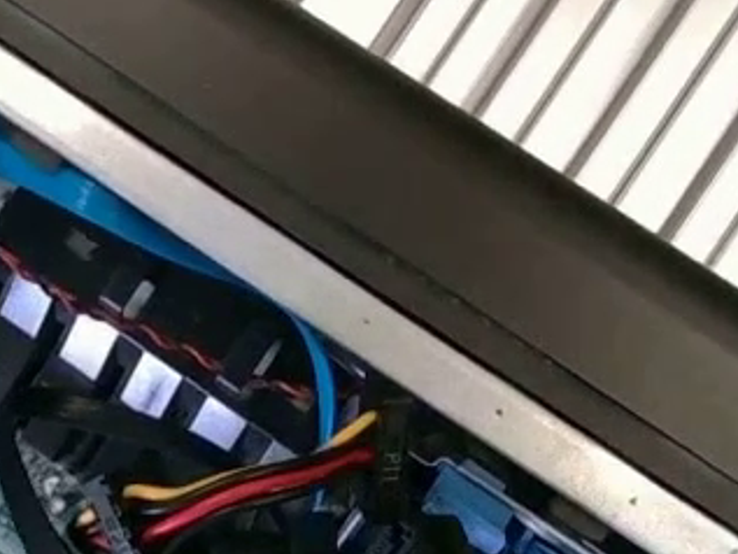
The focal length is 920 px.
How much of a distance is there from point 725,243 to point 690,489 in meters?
0.194

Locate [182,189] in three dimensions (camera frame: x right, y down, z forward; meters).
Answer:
(-0.035, -0.016, 0.168)

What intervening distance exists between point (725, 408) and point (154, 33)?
0.401ft

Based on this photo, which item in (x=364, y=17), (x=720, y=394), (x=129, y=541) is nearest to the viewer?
(x=129, y=541)

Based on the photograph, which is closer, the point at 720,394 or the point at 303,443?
the point at 720,394

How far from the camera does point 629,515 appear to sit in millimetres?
164

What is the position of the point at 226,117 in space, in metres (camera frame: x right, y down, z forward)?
(-0.026, -0.029, 0.166)

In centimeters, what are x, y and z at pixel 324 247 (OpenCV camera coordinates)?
(-0.8, -0.5, 16.6)

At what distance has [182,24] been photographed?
0.549 ft

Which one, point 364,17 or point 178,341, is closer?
point 178,341

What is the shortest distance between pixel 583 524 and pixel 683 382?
0.106 feet

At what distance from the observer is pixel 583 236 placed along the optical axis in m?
0.165

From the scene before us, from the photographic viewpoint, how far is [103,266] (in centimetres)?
23.7

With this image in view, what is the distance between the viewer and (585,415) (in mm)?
164

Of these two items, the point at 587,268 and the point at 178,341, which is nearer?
the point at 587,268

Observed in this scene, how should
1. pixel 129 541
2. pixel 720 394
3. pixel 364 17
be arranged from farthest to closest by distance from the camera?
pixel 364 17 > pixel 720 394 > pixel 129 541

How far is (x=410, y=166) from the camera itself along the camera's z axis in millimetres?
165

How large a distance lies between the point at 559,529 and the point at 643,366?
38 mm

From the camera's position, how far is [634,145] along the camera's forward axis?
1.116 feet

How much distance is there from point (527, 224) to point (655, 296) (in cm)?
2.6

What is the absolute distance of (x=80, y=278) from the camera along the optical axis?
237 mm

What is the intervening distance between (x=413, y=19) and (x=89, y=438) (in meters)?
0.195

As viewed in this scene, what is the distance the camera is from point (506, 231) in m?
0.164
